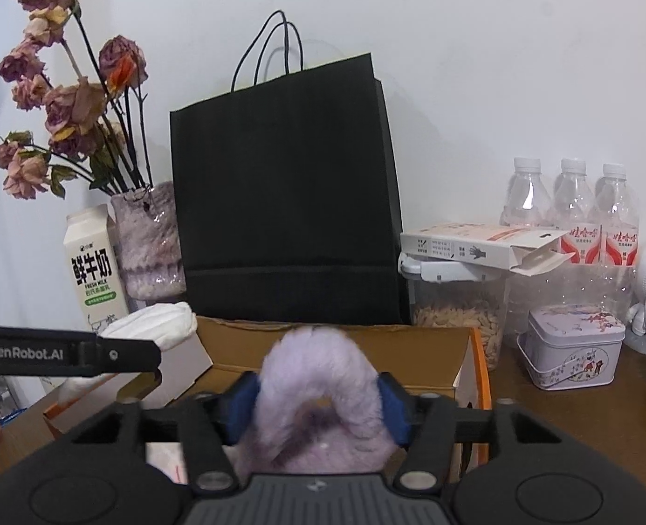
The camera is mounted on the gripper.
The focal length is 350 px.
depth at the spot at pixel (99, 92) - 307 millimetres
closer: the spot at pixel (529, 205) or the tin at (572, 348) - the tin at (572, 348)
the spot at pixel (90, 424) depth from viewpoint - 66 millimetres
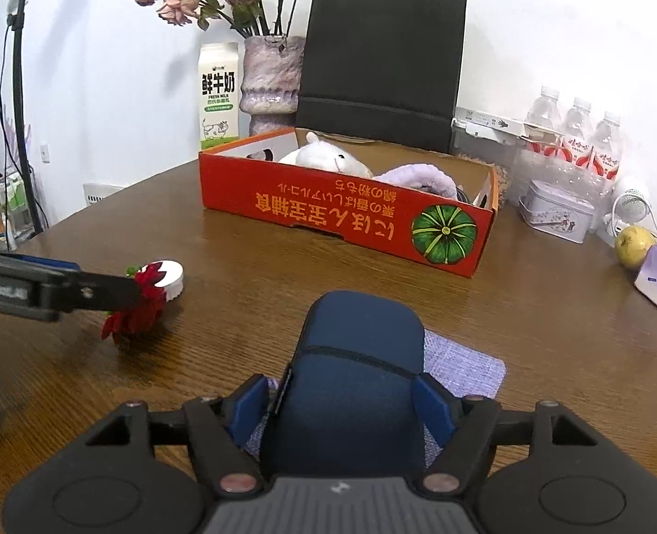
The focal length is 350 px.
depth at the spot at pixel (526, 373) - 204 millimetres
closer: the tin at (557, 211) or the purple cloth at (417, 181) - the purple cloth
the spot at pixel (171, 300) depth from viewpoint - 250 millimetres
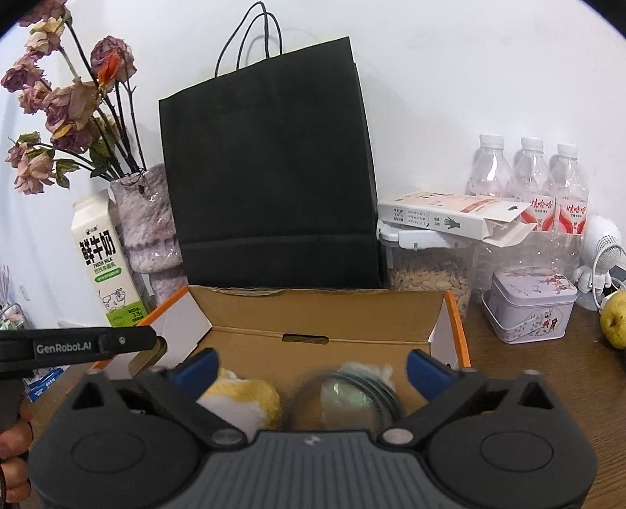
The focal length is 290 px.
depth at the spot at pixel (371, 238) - 283 millimetres
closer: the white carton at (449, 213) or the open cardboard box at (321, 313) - the white carton
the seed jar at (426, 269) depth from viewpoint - 303 millimetres
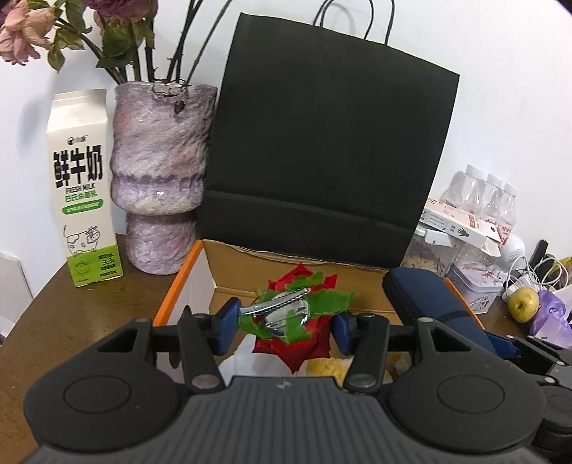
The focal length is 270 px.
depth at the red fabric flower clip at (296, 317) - 127 millimetres
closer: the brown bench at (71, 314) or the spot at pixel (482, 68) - the brown bench at (71, 314)
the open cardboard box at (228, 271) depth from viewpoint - 310 millimetres
